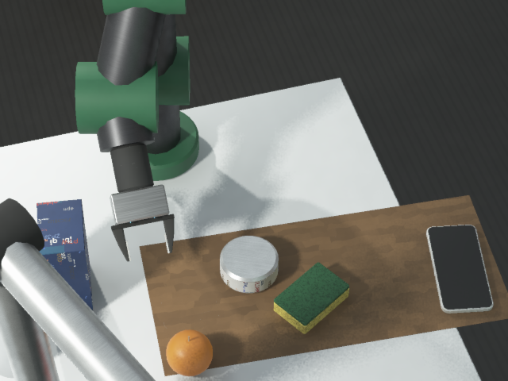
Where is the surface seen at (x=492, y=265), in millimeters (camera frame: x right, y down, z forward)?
(352, 111, 2123)

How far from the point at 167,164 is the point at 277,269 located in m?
0.251

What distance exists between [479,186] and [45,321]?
168.8cm

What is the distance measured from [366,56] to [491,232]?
563mm

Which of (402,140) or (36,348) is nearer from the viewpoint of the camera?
(36,348)

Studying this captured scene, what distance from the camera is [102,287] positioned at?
82.28 inches

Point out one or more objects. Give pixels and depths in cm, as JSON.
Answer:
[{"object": "phone", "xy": [459, 269], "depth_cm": 210.7}, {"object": "box", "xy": [67, 244], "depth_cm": 195.0}]

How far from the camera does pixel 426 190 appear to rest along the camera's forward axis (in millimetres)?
3037

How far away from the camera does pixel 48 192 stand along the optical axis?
220.5cm

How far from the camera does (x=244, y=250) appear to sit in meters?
2.092

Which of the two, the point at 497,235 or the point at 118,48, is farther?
the point at 497,235

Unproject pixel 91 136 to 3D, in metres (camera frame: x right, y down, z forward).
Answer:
(-0.257, -0.086, 2.281)

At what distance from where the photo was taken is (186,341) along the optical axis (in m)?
1.959

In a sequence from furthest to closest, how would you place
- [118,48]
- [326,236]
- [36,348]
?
[326,236] > [118,48] > [36,348]

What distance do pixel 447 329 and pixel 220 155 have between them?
18.26 inches

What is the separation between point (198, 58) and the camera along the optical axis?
328.4 centimetres

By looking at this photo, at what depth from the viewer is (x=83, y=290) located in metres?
2.012

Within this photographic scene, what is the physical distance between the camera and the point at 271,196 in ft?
7.233
